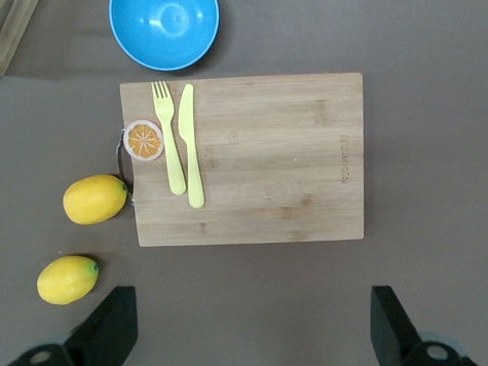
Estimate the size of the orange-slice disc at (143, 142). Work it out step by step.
Real size ≈ 5.6 cm
Edge pixels: (143, 120), (143, 160)
Size in pixels = 160 − 120 = 40 px
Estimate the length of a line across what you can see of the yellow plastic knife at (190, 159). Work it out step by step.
Real size ≈ 16.7 cm
Edge pixels: (183, 89), (195, 208)
Size in pixels = √((195 − 183)² + (208 − 89)²) = 120 px
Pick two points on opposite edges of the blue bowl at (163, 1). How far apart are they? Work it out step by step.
Real size ≈ 13.1 cm
Edge pixels: (109, 13), (218, 13)
Size in pixels = 218 − 109 = 109 px
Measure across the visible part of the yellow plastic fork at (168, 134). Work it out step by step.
Real size ≈ 15.8 cm
Edge pixels: (159, 81), (180, 193)
Size in pixels = √((180 − 159)² + (193 − 81)²) = 114 px
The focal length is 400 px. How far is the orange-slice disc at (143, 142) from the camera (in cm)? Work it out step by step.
Depth = focal length × real size / size in pixels = 400 × 5.6 / 40 = 56.0 cm
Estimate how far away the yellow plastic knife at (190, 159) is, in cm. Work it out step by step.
Depth = focal length × real size / size in pixels = 400 × 16.7 / 120 = 55.7 cm
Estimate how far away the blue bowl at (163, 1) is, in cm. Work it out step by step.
Depth = focal length × real size / size in pixels = 400 × 13.1 / 109 = 48.1 cm
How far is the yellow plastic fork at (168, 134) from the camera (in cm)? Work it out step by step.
Depth = focal length × real size / size in pixels = 400 × 15.8 / 114 = 55.4 cm
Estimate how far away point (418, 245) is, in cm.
59.1
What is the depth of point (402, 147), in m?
0.56
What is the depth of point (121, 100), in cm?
54.5
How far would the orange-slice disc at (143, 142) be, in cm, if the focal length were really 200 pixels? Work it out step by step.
Depth = focal length × real size / size in pixels = 200 × 5.6 / 40 = 28.0 cm
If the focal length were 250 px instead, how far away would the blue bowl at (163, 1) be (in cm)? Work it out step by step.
Depth = focal length × real size / size in pixels = 250 × 13.1 / 109 = 30.0 cm
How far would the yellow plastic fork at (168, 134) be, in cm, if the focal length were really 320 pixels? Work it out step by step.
Depth = focal length × real size / size in pixels = 320 × 15.8 / 114 = 44.4 cm
